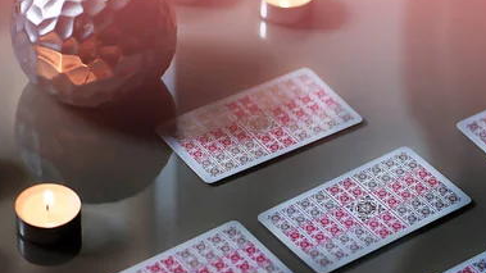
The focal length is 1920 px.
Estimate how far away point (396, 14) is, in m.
1.275
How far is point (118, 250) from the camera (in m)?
1.085
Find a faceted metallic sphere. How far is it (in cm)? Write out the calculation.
Pixel: (92, 32)
Opposite edges: (12, 39), (176, 27)
Apparent span = sqrt((176 - 12)^2 + (39 - 27)^2) = 164 px
Physical span: about 9.6 cm
Distance from the camera = focal length * physical span / apparent span = 1920 * 9.6 / 164 = 112.4 cm
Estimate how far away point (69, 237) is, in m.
1.088
